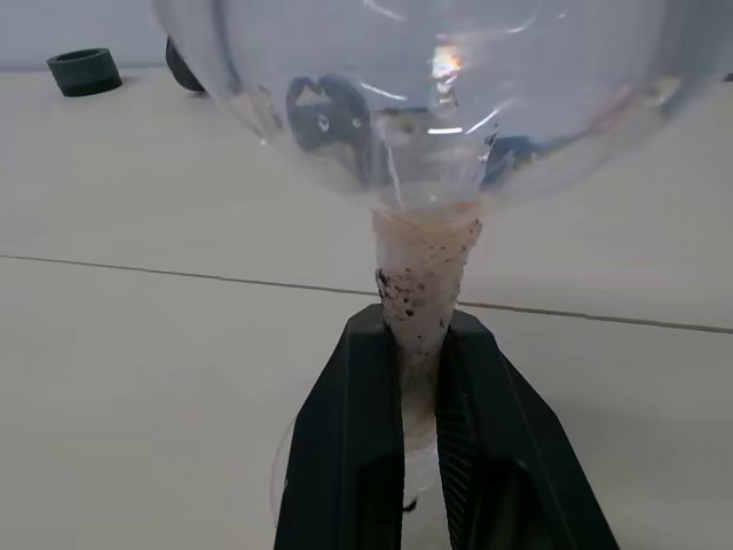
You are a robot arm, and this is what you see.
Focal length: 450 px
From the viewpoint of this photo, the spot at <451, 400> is 7.0 centimetres away.
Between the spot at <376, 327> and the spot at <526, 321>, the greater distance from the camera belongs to the spot at <526, 321>.
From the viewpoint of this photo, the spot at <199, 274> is 21.3 centimetres away.
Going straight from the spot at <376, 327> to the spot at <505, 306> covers 11.2 centimetres.
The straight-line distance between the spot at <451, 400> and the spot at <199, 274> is 17.0 centimetres.
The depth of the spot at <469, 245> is 6.9 centimetres.
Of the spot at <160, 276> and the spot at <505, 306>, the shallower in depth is the spot at <505, 306>.
